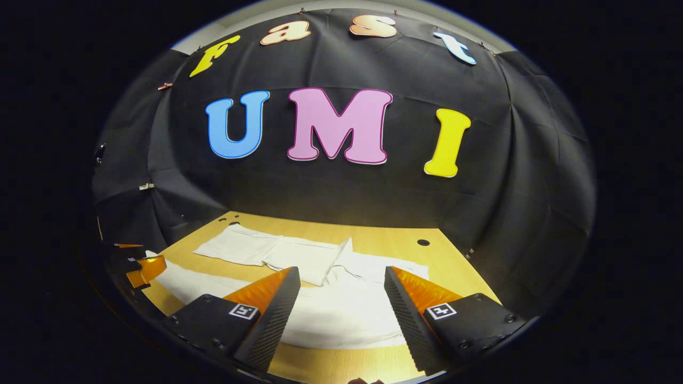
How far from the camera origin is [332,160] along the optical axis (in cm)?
58.9

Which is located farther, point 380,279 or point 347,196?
point 347,196

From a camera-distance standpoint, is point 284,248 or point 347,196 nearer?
point 284,248

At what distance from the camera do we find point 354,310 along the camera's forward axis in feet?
0.997

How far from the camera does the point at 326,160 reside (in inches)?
23.25

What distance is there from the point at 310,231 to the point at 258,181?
1.049 feet

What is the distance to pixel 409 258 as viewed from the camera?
51.2 cm

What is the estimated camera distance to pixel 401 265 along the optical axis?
1.572ft

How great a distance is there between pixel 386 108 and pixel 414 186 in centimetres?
34.4

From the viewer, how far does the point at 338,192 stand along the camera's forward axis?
2.150 feet

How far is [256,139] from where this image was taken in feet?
1.799

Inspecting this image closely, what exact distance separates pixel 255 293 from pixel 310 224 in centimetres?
64.8

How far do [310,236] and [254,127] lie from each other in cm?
51.7

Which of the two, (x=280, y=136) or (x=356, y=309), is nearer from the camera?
(x=356, y=309)

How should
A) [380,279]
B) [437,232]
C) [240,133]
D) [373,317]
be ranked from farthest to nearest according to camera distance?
[437,232], [240,133], [380,279], [373,317]

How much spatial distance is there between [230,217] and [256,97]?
631 mm

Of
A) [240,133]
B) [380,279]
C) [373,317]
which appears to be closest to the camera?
[373,317]

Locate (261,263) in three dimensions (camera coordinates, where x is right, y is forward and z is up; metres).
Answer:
(-0.243, 0.438, -0.229)

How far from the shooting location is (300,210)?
0.711 m

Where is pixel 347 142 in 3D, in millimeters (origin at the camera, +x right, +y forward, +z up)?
(17, 549, 207)

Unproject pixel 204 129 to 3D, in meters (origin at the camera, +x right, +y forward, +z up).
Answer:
(-0.608, 0.511, 0.334)

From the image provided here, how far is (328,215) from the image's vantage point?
2.342 ft

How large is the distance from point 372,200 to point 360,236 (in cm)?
16.7
